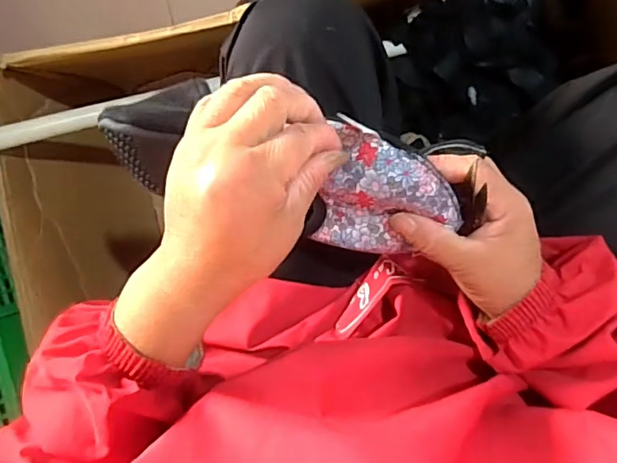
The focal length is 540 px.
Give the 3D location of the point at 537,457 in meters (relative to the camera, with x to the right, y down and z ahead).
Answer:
(0.135, 0.133, 0.319)

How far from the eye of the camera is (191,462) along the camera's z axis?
0.932 feet

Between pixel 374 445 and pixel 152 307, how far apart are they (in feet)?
0.463

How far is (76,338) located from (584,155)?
0.421 metres

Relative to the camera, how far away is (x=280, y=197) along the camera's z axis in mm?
283

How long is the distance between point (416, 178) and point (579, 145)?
22.7 cm

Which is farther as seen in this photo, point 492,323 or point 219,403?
point 492,323

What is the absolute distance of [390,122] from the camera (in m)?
0.502

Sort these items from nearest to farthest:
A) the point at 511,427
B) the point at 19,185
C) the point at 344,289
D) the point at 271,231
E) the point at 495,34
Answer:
the point at 271,231
the point at 511,427
the point at 344,289
the point at 19,185
the point at 495,34

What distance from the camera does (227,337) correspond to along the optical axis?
0.437 m

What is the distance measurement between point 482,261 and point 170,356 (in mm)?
203

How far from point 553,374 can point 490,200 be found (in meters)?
0.126

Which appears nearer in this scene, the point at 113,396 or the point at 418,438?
the point at 418,438

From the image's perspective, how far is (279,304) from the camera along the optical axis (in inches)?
16.85

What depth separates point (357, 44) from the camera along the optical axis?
0.434 m

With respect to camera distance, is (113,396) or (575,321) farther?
(575,321)

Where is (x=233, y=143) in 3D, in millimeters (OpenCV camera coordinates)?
(-39, -46, 283)

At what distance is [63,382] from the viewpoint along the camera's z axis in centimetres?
31.6

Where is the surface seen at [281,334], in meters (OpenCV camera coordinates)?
(-0.021, 0.080, 0.422)

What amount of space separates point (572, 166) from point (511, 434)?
24.4cm

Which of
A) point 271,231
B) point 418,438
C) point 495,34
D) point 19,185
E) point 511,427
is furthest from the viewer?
point 495,34

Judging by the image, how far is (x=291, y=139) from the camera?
0.944 feet

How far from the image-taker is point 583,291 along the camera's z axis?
0.356 m
